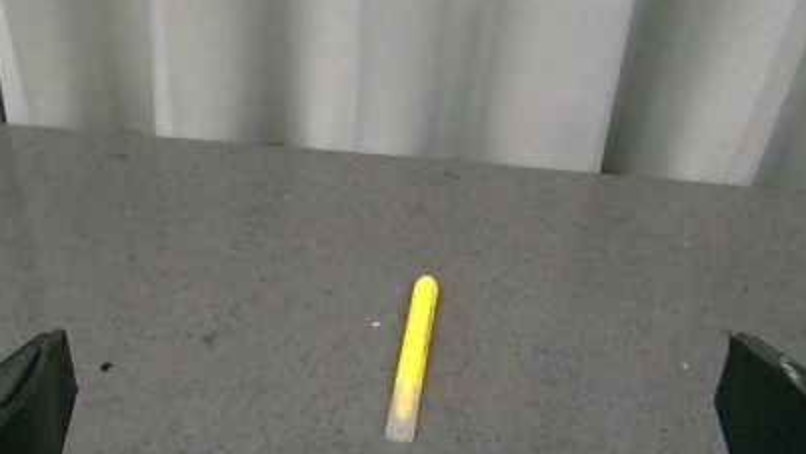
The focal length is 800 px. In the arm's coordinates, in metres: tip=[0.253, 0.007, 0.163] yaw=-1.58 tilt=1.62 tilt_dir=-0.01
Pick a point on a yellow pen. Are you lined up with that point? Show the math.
Yellow pen: at (411, 371)
Spot straight below the gripper: below the picture
Gap right in the picture ≈ 0.052 m
Gap up in the picture ≈ 0.283 m
Picture right, in the arm's axes = (cos(yaw), sin(yaw)) = (cos(-1.58), sin(-1.58)) = (-0.009, -1.000)
Picture up, in the arm's axes = (-sin(yaw), cos(yaw)) = (1.000, -0.009)
Move = gap right · picture right + gap up · picture up = 0.052 · (-0.009, -1.000) + 0.283 · (1.000, -0.009) = (0.283, -0.055) m
Target = tip + move = (0.253, 0.007) + (0.283, -0.055) = (0.536, -0.048) m
Distance to move = √(0.283² + (-0.055)²) = 0.288 m
Lined up (within 0.02 m)? 0.288 ≥ 0.02, so no
